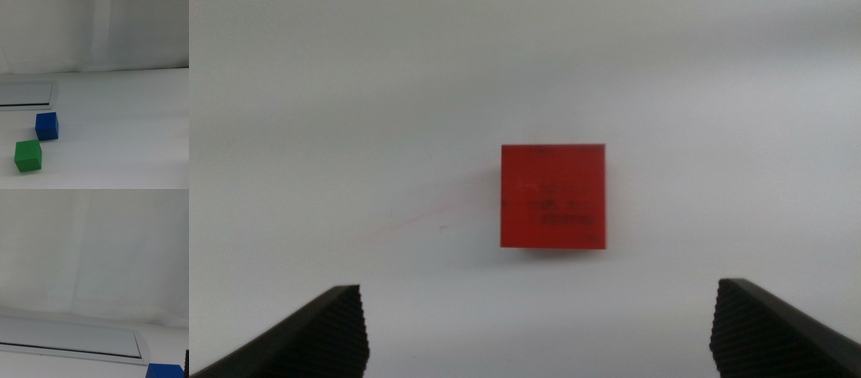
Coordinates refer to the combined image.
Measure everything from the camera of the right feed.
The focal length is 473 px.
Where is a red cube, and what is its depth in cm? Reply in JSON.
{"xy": [553, 196], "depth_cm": 23.1}
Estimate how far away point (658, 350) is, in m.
0.27
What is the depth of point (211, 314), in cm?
30.4
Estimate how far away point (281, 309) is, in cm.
29.8
